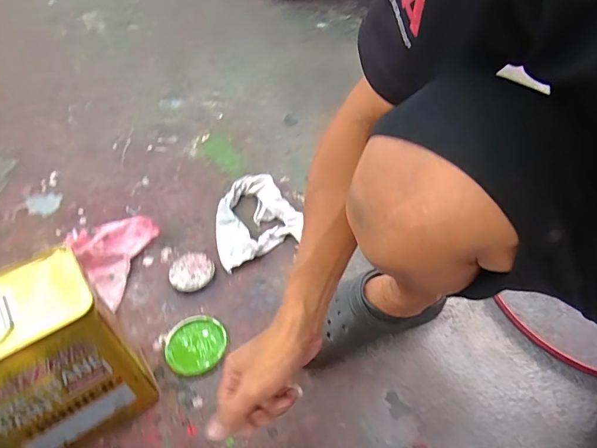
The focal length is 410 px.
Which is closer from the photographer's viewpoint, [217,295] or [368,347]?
[368,347]

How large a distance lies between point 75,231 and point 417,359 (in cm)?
64.3

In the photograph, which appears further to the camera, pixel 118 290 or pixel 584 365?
pixel 118 290

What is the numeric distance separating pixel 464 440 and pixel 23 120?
1.205 m

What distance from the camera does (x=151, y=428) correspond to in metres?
0.562

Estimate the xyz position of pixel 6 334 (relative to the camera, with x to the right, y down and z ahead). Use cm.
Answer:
(-27.7, 10.5, 39.2)

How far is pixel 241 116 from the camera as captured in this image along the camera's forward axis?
1052 millimetres

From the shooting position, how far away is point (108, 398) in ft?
1.684

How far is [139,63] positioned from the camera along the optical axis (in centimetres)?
128.4

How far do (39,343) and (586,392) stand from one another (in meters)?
0.694

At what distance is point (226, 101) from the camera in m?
1.115

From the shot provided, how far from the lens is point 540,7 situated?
19.9 centimetres

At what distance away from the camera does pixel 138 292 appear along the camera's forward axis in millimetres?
719

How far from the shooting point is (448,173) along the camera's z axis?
211 mm

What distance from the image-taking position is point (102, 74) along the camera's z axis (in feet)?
4.194

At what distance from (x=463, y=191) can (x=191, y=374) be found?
0.530 meters

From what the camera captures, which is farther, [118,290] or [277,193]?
[277,193]

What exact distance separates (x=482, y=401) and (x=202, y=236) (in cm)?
54.7

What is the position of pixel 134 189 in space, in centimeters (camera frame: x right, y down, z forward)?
(-35.8, -7.6, 89.9)

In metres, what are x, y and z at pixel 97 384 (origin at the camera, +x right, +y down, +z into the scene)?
(-0.232, 0.185, 0.476)

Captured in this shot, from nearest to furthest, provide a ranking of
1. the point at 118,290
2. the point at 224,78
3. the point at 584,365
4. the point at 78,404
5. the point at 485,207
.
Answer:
the point at 485,207
the point at 78,404
the point at 584,365
the point at 118,290
the point at 224,78

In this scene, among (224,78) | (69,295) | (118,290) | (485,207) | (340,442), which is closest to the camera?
(485,207)

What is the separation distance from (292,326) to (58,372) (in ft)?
0.819
